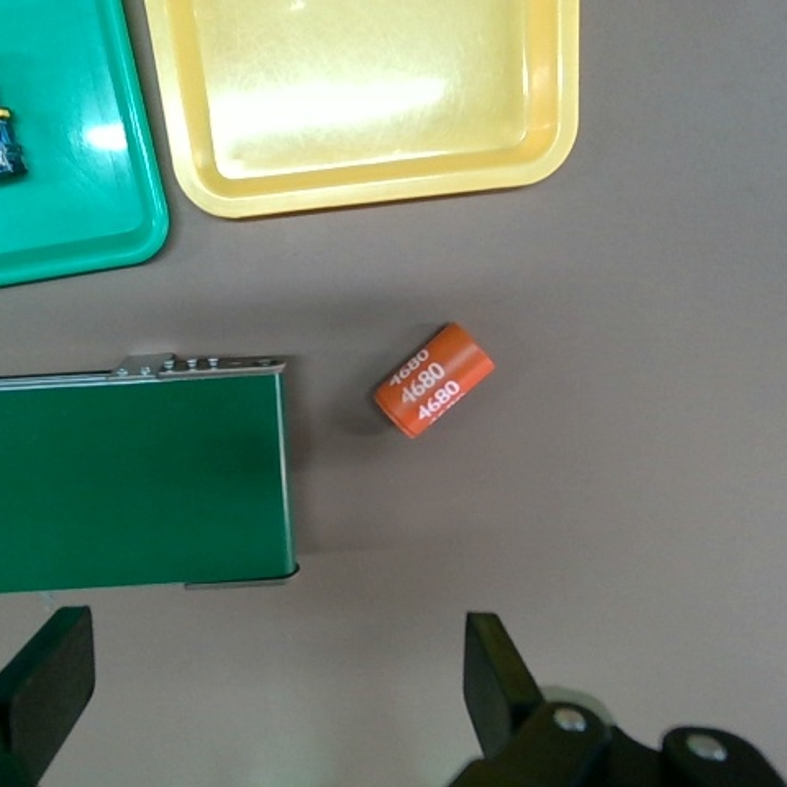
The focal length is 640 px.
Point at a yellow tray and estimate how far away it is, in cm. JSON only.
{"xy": [302, 105], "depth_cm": 42.5}
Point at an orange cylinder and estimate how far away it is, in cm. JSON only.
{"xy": [448, 368], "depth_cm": 44.7}
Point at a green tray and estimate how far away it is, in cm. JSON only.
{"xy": [95, 479], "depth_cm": 42.2}
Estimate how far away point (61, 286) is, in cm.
45.4
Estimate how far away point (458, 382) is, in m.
0.45
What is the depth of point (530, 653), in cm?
56.2
